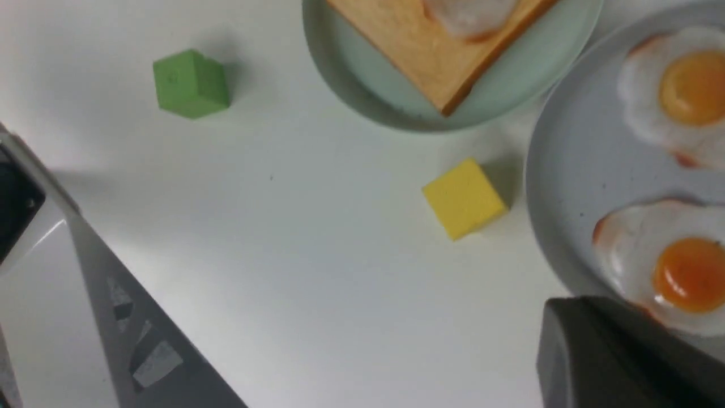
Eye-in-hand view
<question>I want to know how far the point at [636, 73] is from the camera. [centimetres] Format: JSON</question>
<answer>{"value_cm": 28.5}</answer>
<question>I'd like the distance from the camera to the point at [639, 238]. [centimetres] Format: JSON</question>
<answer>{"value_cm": 28.1}</answer>
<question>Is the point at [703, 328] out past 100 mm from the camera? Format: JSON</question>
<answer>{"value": true}</answer>
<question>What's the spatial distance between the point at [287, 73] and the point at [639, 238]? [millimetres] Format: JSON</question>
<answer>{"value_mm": 250}</answer>
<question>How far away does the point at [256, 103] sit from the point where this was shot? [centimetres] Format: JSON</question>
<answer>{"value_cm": 37.4}</answer>
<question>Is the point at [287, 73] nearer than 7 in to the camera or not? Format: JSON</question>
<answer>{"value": false}</answer>
